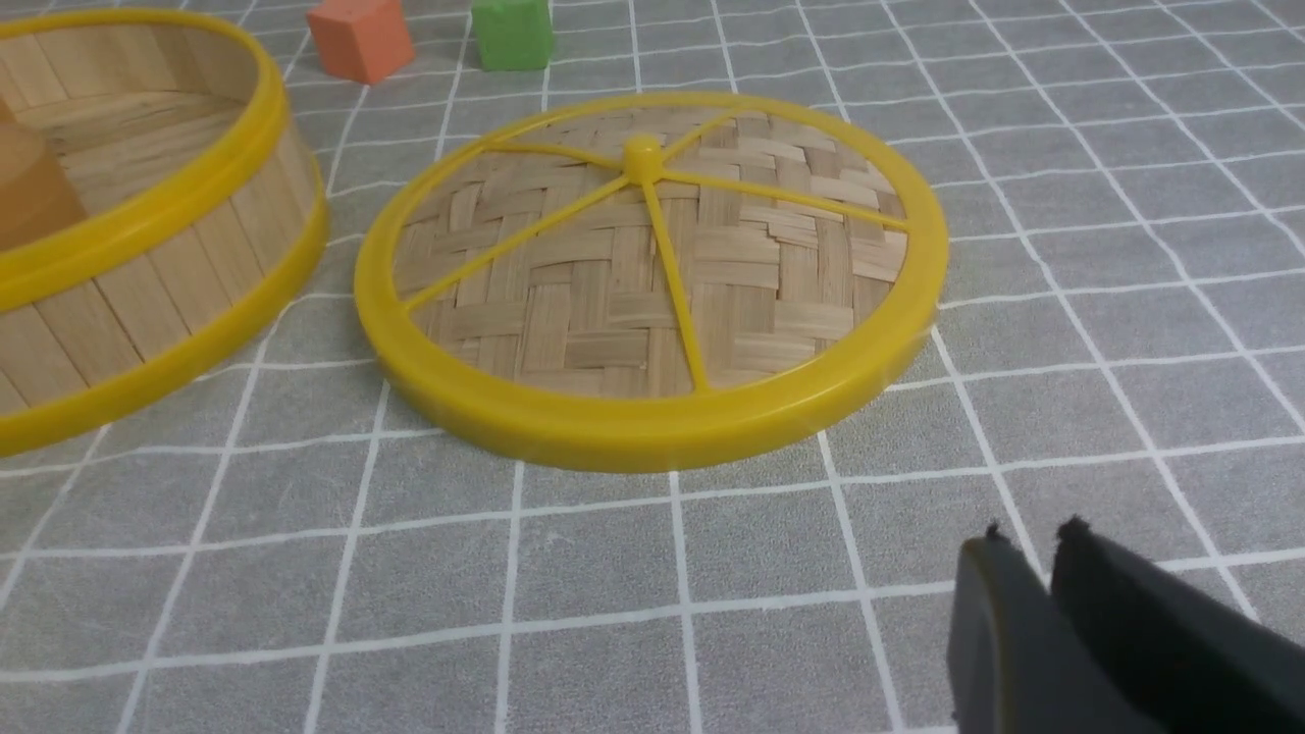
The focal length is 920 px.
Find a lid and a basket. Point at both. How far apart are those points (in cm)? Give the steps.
Lid: at (653, 275), depth ≈ 31.4 cm
Basket: at (154, 297), depth ≈ 31.5 cm
Difference across the image ≈ 16.9 cm
Depth difference = 31.5 - 31.4 = 0.1 cm
Distance = sqrt(difference across the image^2 + depth difference^2) = sqrt(16.9^2 + 0.1^2) = 16.9 cm
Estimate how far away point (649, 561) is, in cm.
26.5
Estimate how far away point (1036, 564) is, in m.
0.26
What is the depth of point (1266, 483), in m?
0.27
